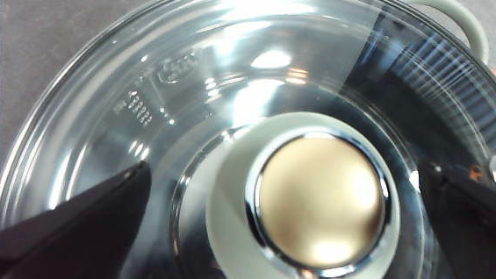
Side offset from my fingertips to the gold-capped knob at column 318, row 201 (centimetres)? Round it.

1 cm to the right

